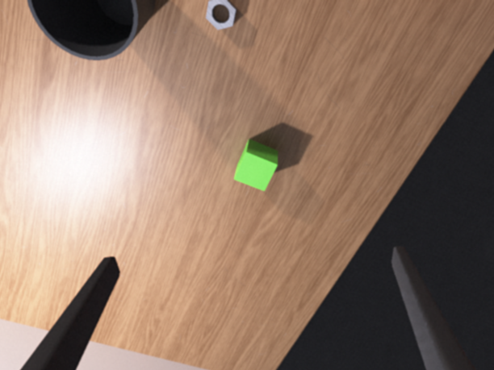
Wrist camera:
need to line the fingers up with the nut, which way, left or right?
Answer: left
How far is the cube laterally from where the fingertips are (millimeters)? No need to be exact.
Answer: left: 24
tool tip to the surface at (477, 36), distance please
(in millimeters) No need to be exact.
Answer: 394
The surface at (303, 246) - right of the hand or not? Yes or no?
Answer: Yes.
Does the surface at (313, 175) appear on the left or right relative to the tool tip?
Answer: right
